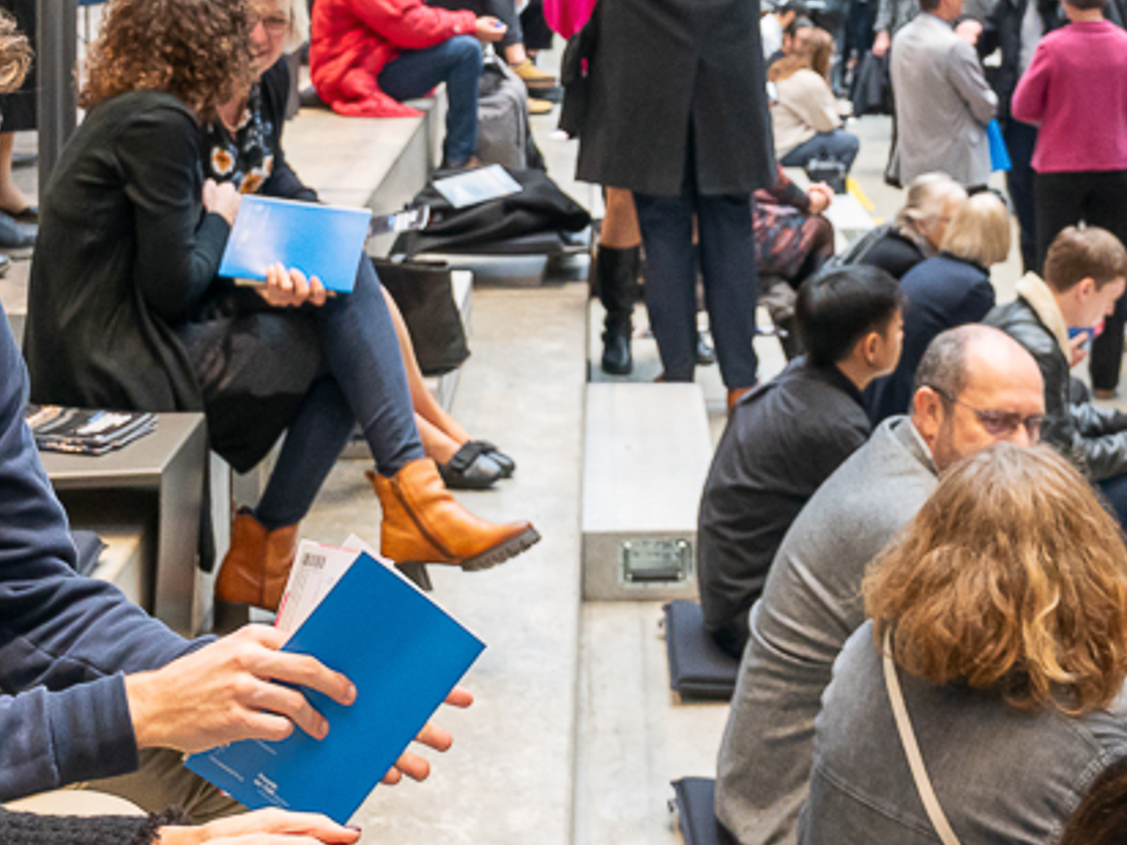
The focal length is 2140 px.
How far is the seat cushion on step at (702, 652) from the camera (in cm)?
562.5
